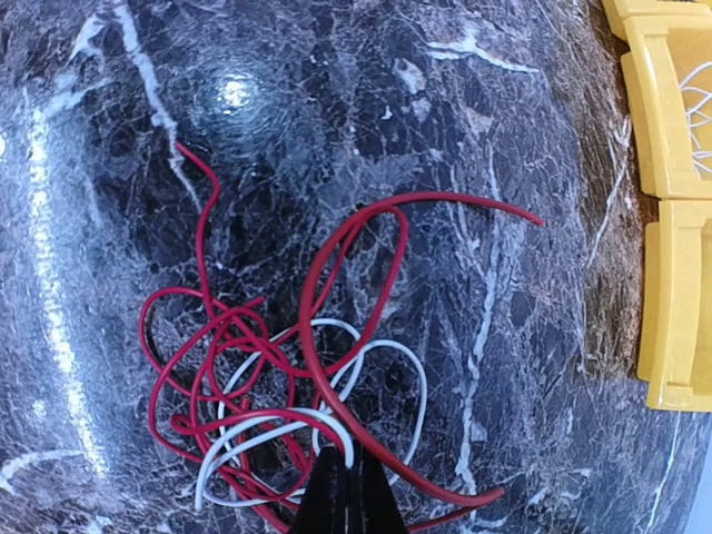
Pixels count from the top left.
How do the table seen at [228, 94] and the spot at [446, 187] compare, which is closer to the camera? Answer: The table seen at [228, 94].
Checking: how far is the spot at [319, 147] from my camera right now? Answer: ~13.0 centimetres.
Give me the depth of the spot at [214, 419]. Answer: ~11.8 centimetres.
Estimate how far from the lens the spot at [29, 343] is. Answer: ~9.8 centimetres.
